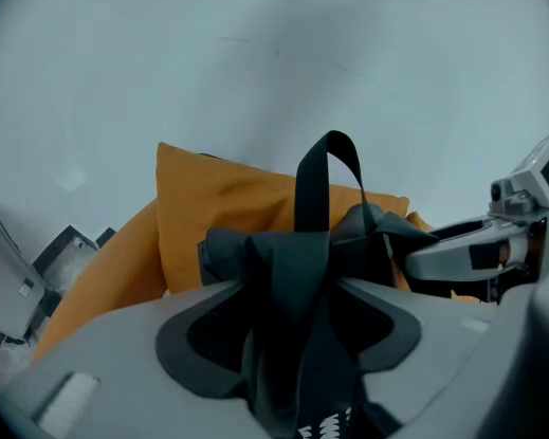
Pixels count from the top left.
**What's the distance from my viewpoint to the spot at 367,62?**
roughly 8.6 in

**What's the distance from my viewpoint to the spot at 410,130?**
roughly 11.3 in

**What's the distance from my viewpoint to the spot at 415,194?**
roughly 15.3 in

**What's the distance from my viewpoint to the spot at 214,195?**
roughly 10.3 in

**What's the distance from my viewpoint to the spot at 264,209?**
roughly 10.3 in

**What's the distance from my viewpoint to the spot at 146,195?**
roughly 19.3 in

